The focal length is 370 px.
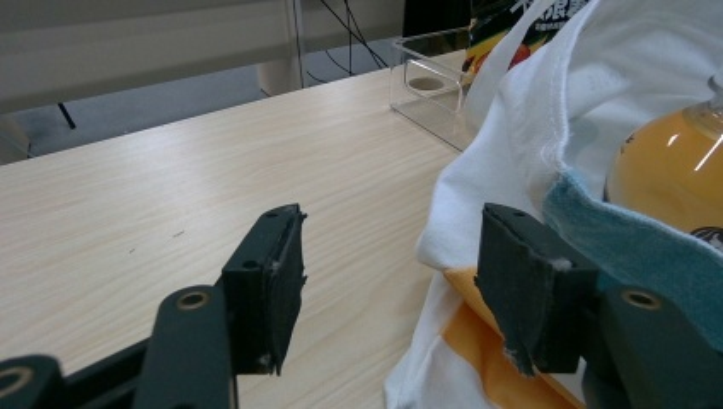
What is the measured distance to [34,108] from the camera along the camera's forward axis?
1.18 m

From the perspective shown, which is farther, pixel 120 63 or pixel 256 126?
pixel 120 63

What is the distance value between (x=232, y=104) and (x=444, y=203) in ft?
6.41

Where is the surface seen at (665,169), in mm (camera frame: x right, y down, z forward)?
(101, -12, 122)

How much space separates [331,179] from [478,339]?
19.7 cm

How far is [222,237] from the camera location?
0.28 metres

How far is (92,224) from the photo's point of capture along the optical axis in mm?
290

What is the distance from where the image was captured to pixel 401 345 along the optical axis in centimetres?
21.0

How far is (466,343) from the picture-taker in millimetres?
179

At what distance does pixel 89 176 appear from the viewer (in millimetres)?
341

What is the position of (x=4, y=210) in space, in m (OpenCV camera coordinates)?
(-0.295, 0.004, 0.303)

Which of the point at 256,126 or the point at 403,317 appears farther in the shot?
the point at 256,126

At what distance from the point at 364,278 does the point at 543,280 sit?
181 mm

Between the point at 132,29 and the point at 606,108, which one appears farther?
the point at 132,29

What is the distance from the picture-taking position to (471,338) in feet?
0.59

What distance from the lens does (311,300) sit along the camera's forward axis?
0.765 feet

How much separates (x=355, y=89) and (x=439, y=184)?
355mm

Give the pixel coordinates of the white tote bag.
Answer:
(514,162)
